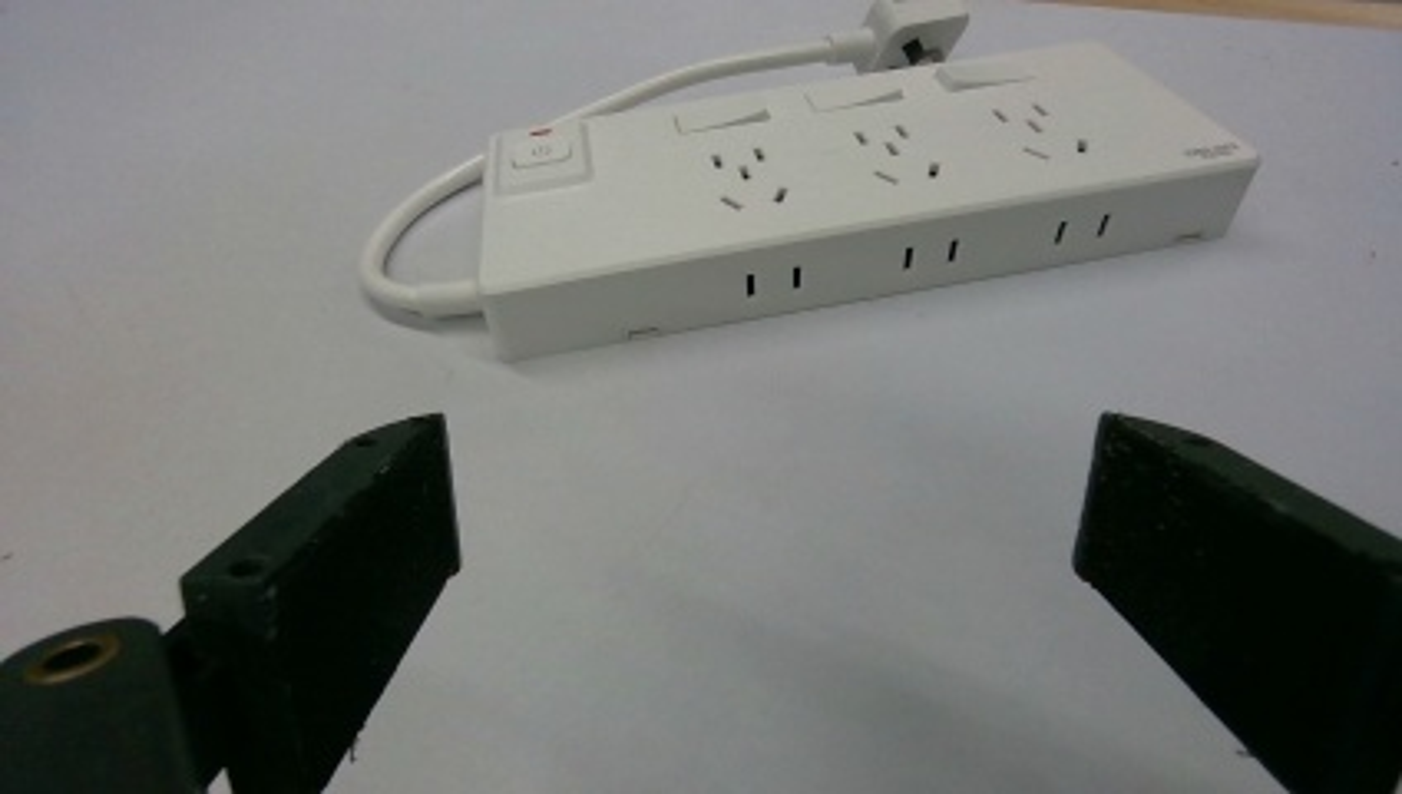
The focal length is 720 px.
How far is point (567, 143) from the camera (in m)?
0.222
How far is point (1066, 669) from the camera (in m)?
0.130
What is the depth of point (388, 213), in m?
0.254
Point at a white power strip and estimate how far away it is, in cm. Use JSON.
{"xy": [785, 200], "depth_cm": 19.6}
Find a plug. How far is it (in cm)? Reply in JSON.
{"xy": [914, 47], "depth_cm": 26.4}
